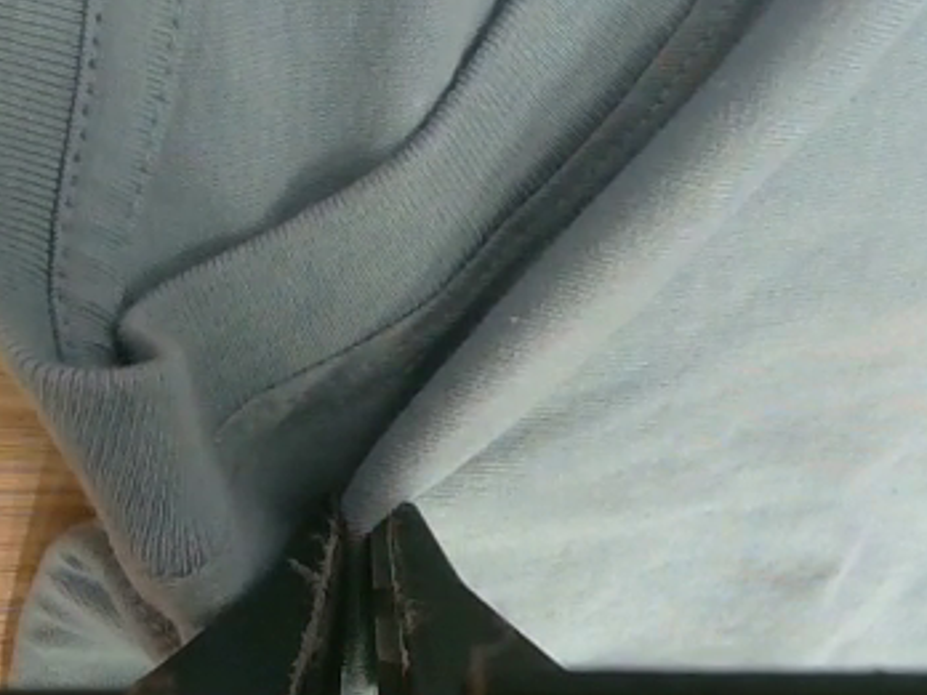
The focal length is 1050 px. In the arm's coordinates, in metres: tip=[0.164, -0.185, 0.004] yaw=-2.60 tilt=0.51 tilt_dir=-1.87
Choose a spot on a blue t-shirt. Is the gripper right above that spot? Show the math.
Blue t-shirt: pixel (808, 230)
Going straight down, the gripper lands at: (359, 522)
Error right in the image ≈ 0.069 m
Error up in the image ≈ 0.035 m
Image right, in the arm's axes = (cos(yaw), sin(yaw)) = (cos(-2.60), sin(-2.60)) = (-0.857, -0.516)
Image up, in the arm's axes = (-sin(yaw), cos(yaw)) = (0.516, -0.857)
Move = error right · image right + error up · image up = 0.069 · (-0.857, -0.516) + 0.035 · (0.516, -0.857) = (-0.041, -0.066) m
Target = tip + move = (0.164, -0.185) + (-0.041, -0.066) = (0.123, -0.251) m
Distance to move = √((-0.041)² + (-0.066)²) = 0.078 m
Lined up (within 0.02 m)? 0.078 ≥ 0.02, so no
